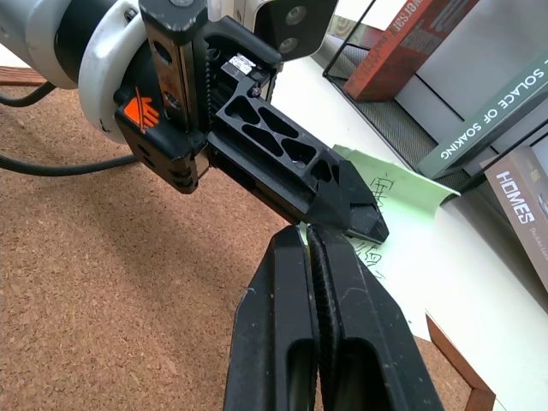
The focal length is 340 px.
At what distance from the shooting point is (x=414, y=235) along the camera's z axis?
129mm

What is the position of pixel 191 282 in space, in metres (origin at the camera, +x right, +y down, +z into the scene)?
(-0.045, 0.045, 0.197)

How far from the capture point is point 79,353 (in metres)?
0.15

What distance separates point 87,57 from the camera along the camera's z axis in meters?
0.11

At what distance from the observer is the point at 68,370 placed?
14.2cm

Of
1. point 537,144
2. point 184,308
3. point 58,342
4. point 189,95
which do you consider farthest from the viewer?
point 537,144

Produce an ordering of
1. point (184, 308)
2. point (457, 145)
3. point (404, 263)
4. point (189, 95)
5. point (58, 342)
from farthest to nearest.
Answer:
point (457, 145) > point (184, 308) > point (58, 342) > point (404, 263) > point (189, 95)

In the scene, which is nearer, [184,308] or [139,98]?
[139,98]

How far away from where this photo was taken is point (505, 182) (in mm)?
465

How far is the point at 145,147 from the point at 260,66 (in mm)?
51

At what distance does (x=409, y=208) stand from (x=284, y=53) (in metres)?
0.09

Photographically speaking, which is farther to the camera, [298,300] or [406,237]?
[406,237]

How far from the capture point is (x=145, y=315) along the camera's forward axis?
17.3 centimetres

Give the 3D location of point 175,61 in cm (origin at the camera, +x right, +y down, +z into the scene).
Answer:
(-2.4, -3.8, 8.7)

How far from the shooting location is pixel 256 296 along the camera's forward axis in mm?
68

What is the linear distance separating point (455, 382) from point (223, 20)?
0.959ft

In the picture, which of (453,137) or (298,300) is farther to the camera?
(453,137)

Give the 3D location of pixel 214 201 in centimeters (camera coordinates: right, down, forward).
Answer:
(-4.0, -0.4, 24.9)

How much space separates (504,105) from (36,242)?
0.51m

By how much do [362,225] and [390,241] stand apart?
0.02 meters

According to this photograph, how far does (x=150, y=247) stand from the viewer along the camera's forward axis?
7.81 inches

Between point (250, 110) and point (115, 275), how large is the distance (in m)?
0.12

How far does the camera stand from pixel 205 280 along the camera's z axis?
20.3 centimetres
